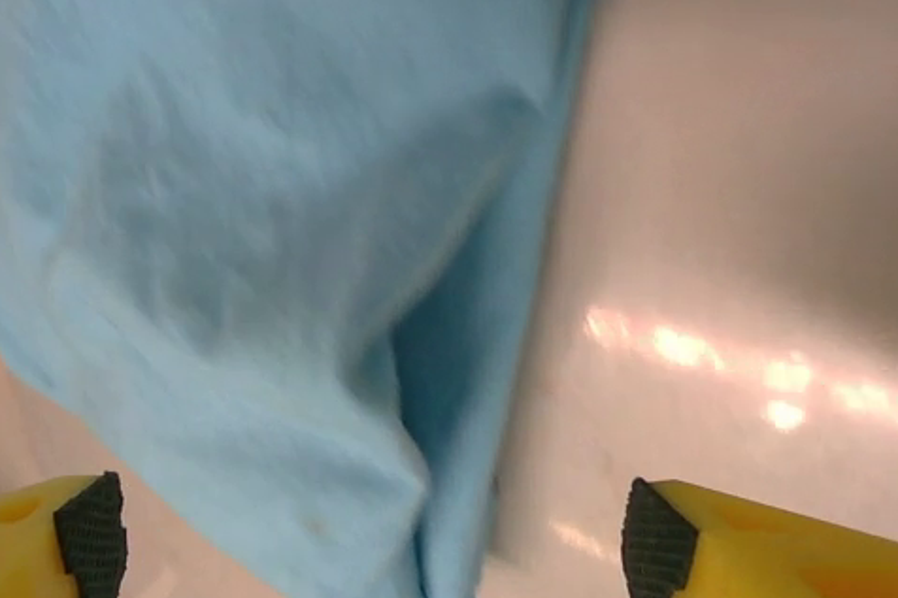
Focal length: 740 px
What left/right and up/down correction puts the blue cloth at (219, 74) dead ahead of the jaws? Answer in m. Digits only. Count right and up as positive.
-0.029, 0.039
